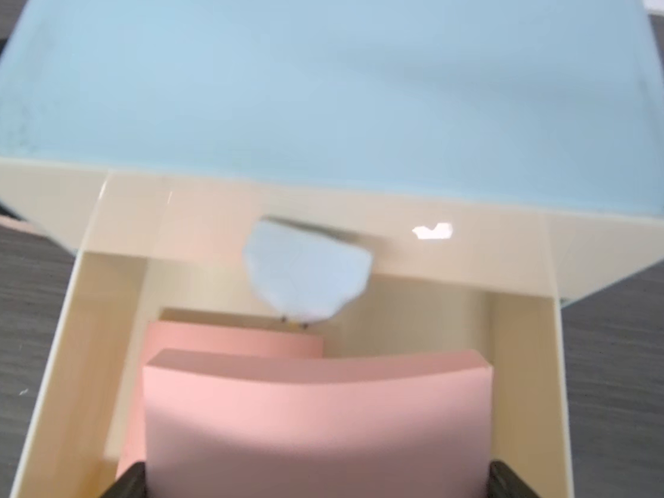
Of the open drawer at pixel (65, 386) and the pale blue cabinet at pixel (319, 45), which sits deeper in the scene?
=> the open drawer
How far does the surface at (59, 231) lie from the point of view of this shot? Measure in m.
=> approximately 0.119 metres
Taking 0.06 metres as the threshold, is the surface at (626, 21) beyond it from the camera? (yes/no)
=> yes
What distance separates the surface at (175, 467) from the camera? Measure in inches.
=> approximately 2.9 inches
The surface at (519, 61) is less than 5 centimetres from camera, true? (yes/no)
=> no
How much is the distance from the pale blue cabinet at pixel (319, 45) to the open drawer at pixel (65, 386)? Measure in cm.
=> approximately 12.6 centimetres
